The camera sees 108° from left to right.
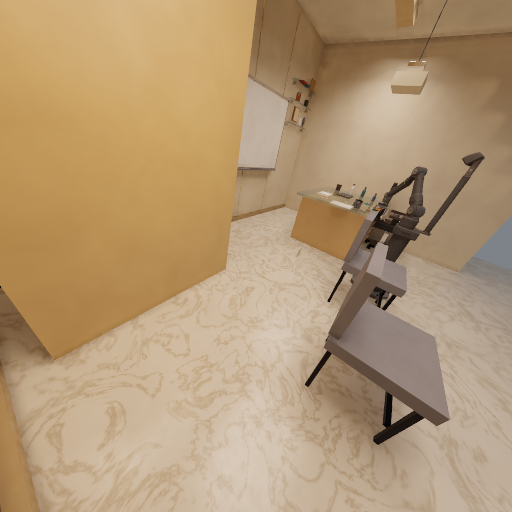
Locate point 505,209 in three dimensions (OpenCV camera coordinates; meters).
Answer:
(3.754, -0.700, 2.772)

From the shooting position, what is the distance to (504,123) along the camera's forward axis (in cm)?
253.6

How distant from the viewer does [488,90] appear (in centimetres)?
252.5

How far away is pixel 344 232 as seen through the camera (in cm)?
274.7

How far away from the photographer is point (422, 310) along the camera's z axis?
219.3 centimetres

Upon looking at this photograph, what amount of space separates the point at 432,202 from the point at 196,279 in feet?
13.423

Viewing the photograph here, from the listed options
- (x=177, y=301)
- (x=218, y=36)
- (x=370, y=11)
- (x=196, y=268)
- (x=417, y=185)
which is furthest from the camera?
(x=370, y=11)

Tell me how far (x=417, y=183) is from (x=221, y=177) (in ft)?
6.483

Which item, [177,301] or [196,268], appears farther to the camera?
[196,268]

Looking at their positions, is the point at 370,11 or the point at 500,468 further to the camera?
the point at 370,11

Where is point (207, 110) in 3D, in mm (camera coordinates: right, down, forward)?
(-311, -933, 1182)

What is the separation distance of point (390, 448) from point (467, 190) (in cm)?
385.5

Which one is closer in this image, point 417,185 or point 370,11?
point 417,185

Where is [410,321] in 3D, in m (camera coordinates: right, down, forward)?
(1.670, 0.708, 1.991)

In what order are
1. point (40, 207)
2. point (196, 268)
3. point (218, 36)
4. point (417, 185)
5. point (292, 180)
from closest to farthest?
1. point (40, 207)
2. point (218, 36)
3. point (196, 268)
4. point (417, 185)
5. point (292, 180)

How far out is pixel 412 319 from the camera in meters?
2.025

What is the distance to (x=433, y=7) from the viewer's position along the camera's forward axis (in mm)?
2187

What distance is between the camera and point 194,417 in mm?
1015

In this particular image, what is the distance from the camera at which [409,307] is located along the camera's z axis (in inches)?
86.48

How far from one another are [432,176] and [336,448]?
4.073m

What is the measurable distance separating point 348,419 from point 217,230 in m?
1.689

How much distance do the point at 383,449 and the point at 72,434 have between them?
5.345ft

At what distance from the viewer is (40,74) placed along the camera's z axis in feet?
2.148
